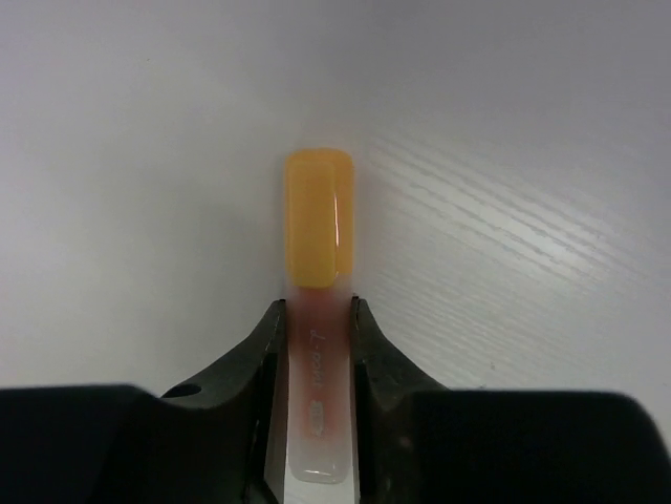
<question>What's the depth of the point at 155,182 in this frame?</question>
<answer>149 mm</answer>
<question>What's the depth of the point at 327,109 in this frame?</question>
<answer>143 mm</answer>
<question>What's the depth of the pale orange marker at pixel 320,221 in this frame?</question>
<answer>130 mm</answer>
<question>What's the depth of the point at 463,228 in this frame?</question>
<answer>146 mm</answer>
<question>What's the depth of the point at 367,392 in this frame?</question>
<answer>76 mm</answer>
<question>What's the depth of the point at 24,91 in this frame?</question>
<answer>147 mm</answer>
